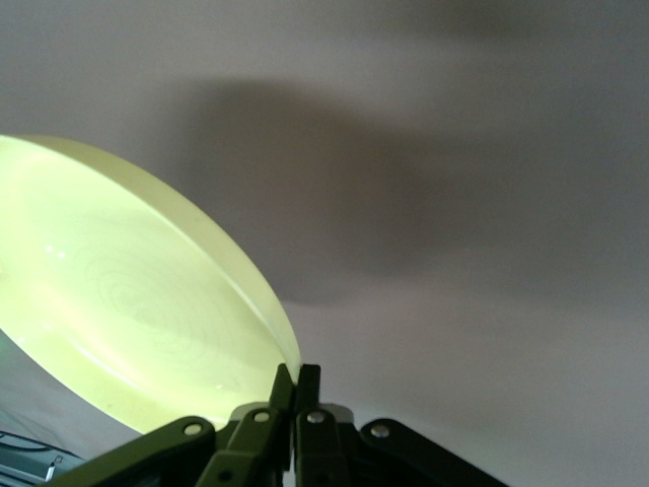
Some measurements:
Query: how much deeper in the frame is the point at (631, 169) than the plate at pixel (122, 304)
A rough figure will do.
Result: 3 cm.
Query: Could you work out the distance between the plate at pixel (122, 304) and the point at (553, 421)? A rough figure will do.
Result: 38 cm.
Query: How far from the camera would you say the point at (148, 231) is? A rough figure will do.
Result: 15 cm.
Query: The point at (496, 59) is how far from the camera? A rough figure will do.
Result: 20 cm.
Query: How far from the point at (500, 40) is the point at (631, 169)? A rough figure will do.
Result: 10 cm.
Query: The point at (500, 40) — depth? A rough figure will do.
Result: 20 cm.
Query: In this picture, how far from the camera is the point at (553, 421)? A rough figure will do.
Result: 36 cm.
